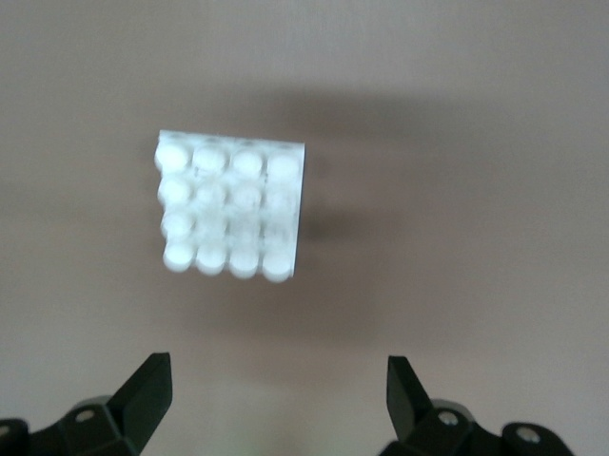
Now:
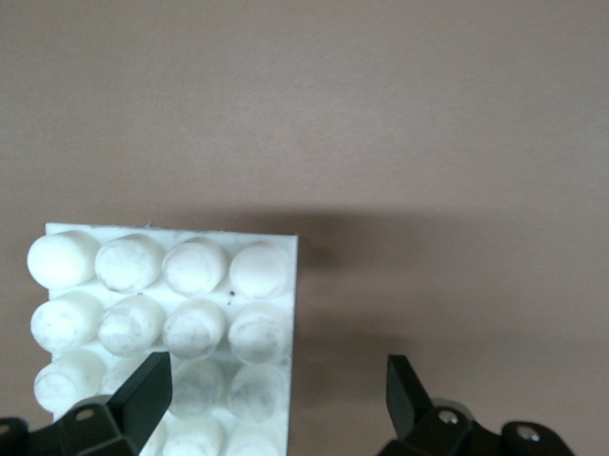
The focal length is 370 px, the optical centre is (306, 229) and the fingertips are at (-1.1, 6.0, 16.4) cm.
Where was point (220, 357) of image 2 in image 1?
[260, 212]
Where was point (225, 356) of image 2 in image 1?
[263, 211]
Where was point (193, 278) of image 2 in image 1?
[247, 167]
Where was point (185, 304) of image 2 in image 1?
[242, 185]
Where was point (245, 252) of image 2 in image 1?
[275, 153]
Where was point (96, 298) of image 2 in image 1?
[194, 176]
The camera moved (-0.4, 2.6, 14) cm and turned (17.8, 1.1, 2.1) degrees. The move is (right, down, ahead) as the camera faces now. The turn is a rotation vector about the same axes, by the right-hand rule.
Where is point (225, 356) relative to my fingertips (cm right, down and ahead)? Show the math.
In image 1: (263, 211)
Lens distortion: small
With the camera's turn undone = (263, 211) rotated by (-17.8, -1.1, -2.1) degrees = (256, 330)
Shift in x = 256 - 225 = 31 px
Pixels from centre = 256 - 306 = -50 px
Depth = (focal length * move right - pixels from centre * move ahead) / shift = (370 * (-0.4) - (-50) * 14) / 31 = (-148 - (-700)) / 31 = 552 / 31 = 17.8 cm
Right of the camera = (x - centre x) * depth / focal length = (225 - 306) * 17.8 / 370 = -3.9 cm
Down from the camera = (y - centre y) * depth / focal length = (356 - 229) * 17.8 / 370 = 6.1 cm
Offset = (right, down, depth) - fingertips = (-3.9, 6.1, 17.8) - (-1.1, 6.0, 16.4) = (-2.8, 0.1, 1.4) cm
If I closed now, would that point be between the fingertips? maybe
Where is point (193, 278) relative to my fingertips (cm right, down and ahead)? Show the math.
In image 1: (247, 167)
Lens distortion: small
With the camera's turn undone = (247, 167) rotated by (-17.8, -1.1, -2.1) degrees = (240, 285)
Shift in x = 240 - 193 = 47 px
Pixels from centre = 240 - 306 = -66 px
Depth = (focal length * move right - pixels from centre * move ahead) / shift = (370 * (-0.4) - (-66) * 14) / 47 = (-148 - (-924)) / 47 = 776 / 47 = 16.5 cm
Right of the camera = (x - centre x) * depth / focal length = (193 - 306) * 16.5 / 370 = -5.0 cm
Down from the camera = (y - centre y) * depth / focal length = (278 - 229) * 16.5 / 370 = 2.2 cm
Offset = (right, down, depth) - fingertips = (-5.0, 2.2, 16.5) - (-1.1, 6.0, 16.4) = (-3.9, -3.8, 0.1) cm
If I closed now, would that point be between the fingertips? no
